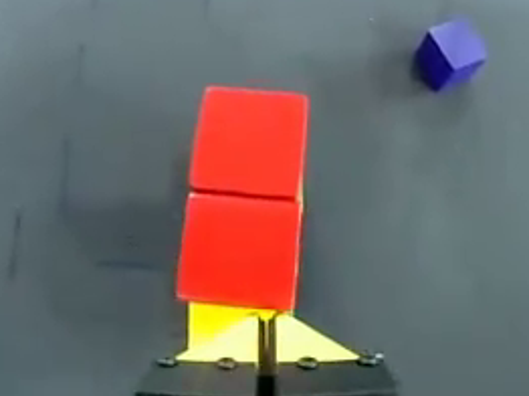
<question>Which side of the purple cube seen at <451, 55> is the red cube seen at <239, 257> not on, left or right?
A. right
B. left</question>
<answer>A</answer>
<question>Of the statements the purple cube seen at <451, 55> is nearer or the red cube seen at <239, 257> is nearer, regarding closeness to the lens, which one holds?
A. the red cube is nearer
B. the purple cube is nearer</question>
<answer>A</answer>
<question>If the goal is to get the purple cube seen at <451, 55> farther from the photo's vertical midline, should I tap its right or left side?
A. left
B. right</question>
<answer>A</answer>
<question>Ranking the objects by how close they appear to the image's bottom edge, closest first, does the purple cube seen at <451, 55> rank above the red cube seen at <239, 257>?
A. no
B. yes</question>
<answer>A</answer>
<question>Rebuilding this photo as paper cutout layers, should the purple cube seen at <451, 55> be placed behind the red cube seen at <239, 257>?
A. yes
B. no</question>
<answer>A</answer>
